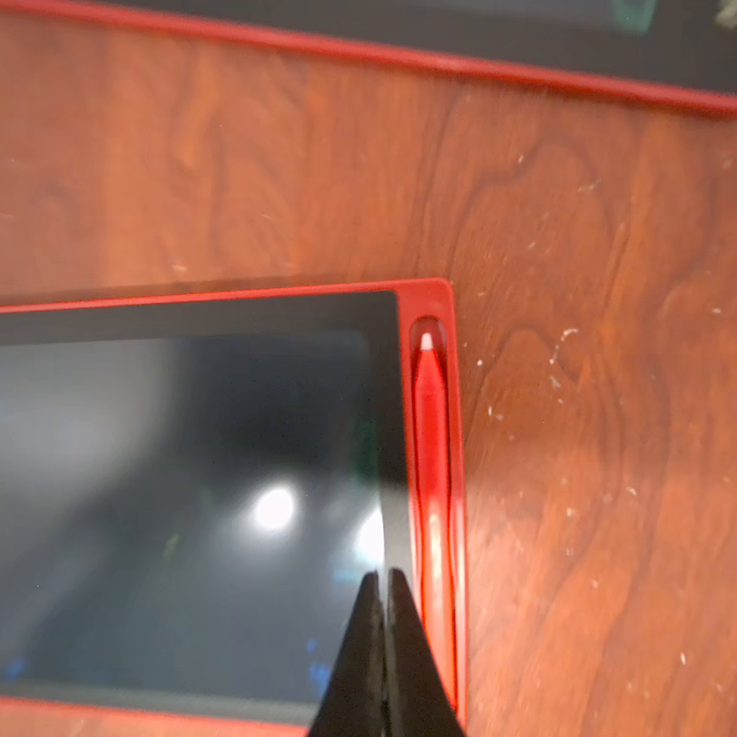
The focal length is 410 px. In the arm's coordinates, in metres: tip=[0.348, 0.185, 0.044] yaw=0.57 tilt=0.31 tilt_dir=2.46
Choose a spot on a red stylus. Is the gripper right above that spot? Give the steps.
Red stylus: at (429, 392)
Spot straight below the gripper: (405, 526)
Error right in the picture ≈ 0.006 m
Error up in the picture ≈ 0.040 m
Picture right, in the arm's axes = (cos(yaw), sin(yaw)) = (cos(0.57), sin(0.57)) = (0.842, 0.540)
Picture up, in the arm's axes = (-sin(yaw), cos(yaw)) = (-0.540, 0.842)
Move = error right × picture right + error up × picture up = 0.006 × (0.842, 0.540) + 0.040 × (-0.540, 0.842) = (-0.017, 0.037) m
Target = tip + move = (0.348, 0.185) + (-0.017, 0.037) = (0.331, 0.222) m
Distance to move = √((-0.017)² + 0.037²) = 0.041 m
Lined up (within 0.02 m)? 0.041 ≥ 0.02, so no
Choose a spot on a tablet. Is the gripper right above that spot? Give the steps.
Tablet: at (134, 474)
Spot straight below the gripper: (405, 526)
Error right in the picture ≈ -0.087 m
Error up in the picture ≈ 0.011 m
Picture right, in the arm's axes = (cos(yaw), sin(yaw)) = (cos(0.57), sin(0.57)) = (0.842, 0.540)
Picture up, in the arm's axes = (-sin(yaw), cos(yaw)) = (-0.540, 0.842)
Move = error right × picture right + error up × picture up = -0.087 × (0.842, 0.540) + 0.011 × (-0.540, 0.842) = (-0.079, -0.038) m
Target = tip + move = (0.348, 0.185) + (-0.079, -0.038) = (0.269, 0.147) m
Distance to move = √((-0.079)² + (-0.038)²) = 0.088 m
Lined up (within 0.02 m)? 0.088 ≥ 0.02, so no
